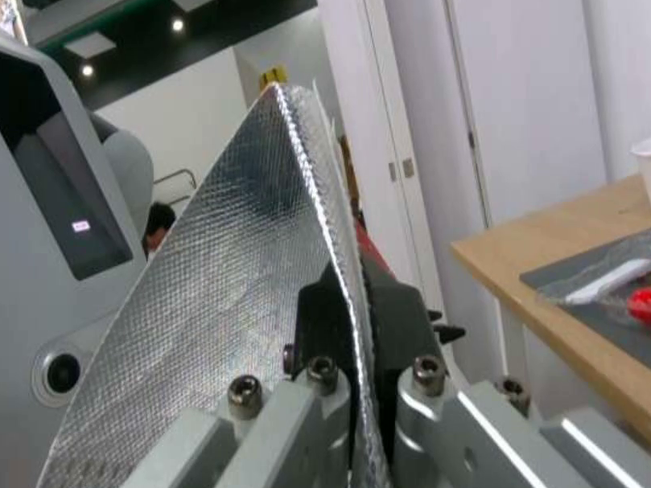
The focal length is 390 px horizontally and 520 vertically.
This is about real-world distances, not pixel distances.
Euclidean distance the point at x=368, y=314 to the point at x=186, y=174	10.4 feet
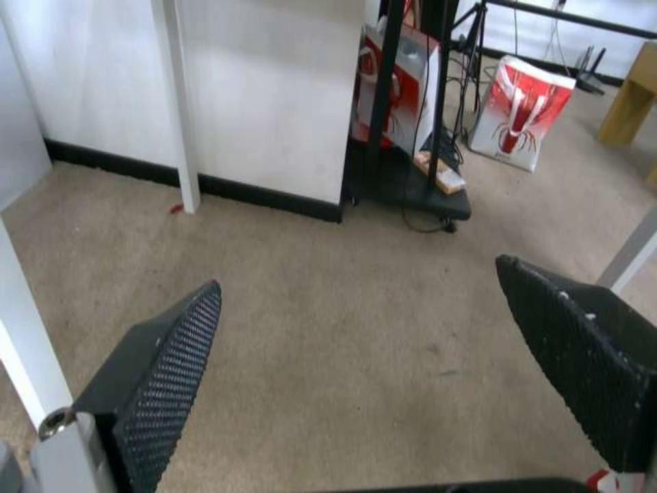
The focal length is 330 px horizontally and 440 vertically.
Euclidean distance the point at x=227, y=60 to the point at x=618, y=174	6.2 feet
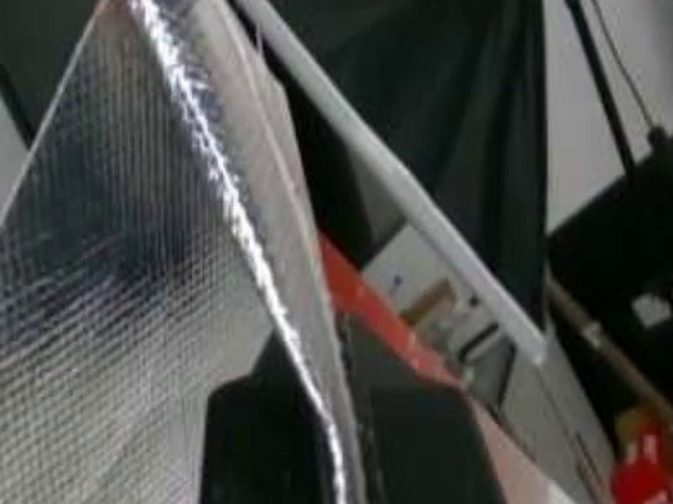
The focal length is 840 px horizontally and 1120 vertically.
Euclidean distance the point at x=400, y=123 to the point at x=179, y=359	3.6 feet
